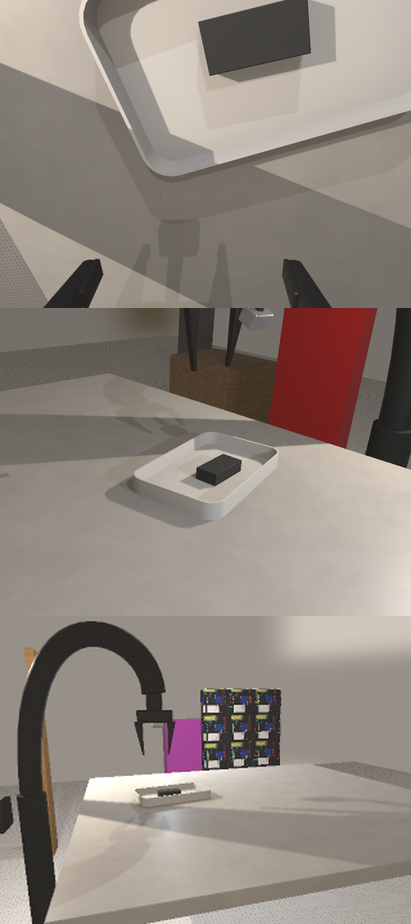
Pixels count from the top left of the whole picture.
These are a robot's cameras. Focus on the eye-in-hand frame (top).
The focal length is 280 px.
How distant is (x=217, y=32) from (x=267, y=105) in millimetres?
73

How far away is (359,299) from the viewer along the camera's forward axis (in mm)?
332

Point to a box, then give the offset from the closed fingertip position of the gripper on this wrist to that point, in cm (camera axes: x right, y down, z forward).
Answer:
(256, 36), offset (4.0, -12.4, 8.4)

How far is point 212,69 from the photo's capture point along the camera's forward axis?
202 mm

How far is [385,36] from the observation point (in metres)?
0.207

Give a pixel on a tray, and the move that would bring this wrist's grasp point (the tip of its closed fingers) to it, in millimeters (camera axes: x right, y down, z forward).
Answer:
(250, 100), offset (43, -87, 124)

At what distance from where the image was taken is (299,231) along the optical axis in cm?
29.2

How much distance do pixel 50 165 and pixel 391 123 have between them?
311 millimetres

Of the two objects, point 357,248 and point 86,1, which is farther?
point 357,248

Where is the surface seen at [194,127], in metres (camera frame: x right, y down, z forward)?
(-0.009, -0.023, 0.243)

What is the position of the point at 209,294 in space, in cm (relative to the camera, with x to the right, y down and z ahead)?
(0.5, 16.9, 33.7)

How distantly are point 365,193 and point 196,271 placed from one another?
19.8 centimetres

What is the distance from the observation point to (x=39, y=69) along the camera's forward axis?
22.9cm

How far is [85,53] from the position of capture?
0.222 m

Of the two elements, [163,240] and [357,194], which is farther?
[163,240]

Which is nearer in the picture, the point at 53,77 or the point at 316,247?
the point at 53,77

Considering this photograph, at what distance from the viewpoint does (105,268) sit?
32.5 centimetres

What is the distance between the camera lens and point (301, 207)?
27.9 centimetres
